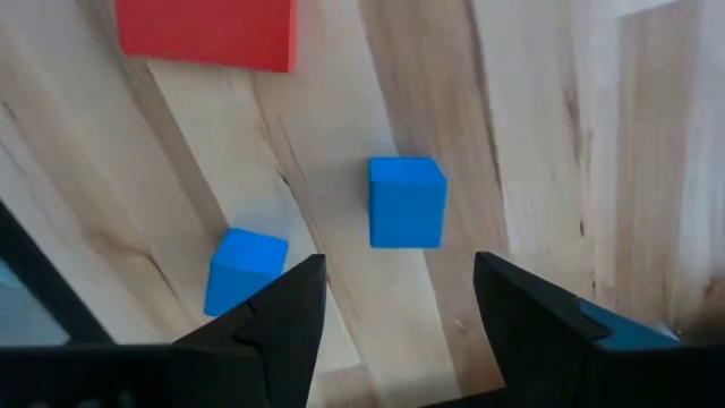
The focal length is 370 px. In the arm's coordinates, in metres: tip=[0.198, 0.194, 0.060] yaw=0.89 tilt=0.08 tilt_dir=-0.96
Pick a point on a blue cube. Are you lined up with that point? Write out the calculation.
Blue cube: pixel (409, 183)
Spot straight below the gripper: (398, 208)
Gap right in the picture ~ 0.004 m
Gap up in the picture ~ 0.010 m
Picture right, in the arm's axes = (cos(yaw), sin(yaw)) = (cos(0.89), sin(0.89)) = (0.629, 0.777)
Picture up, in the arm's axes = (-sin(yaw), cos(yaw)) = (-0.777, 0.629)
Move = gap right * picture right + gap up * picture up = 0.004 * (0.629, 0.777) + 0.010 * (-0.777, 0.629) = (-0.005, 0.009) m
New position = tip + move = (0.198, 0.194) + (-0.005, 0.009) = (0.193, 0.203) m
Distance to move = sqrt((-0.005)**2 + 0.009**2) = 0.010 m
Lined up (within 0.02 m)? 0.010 < 0.02, so yes
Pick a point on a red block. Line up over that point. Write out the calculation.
Red block: pixel (238, 33)
Spot straight below the gripper: (398, 208)
Gap right in the picture ~ -0.061 m
Gap up in the picture ~ 0.063 m
Picture right, in the arm's axes = (cos(yaw), sin(yaw)) = (cos(0.89), sin(0.89)) = (0.629, 0.777)
Picture up, in the arm's axes = (-sin(yaw), cos(yaw)) = (-0.777, 0.629)
Move = gap right * picture right + gap up * picture up = -0.061 * (0.629, 0.777) + 0.063 * (-0.777, 0.629) = (-0.087, -0.008) m
New position = tip + move = (0.198, 0.194) + (-0.087, -0.008) = (0.111, 0.186) m
Distance to move = sqrt((-0.087)**2 + (-0.008)**2) = 0.087 m
Lined up before the move (within 0.02 m)? 0.087 >= 0.02, so no
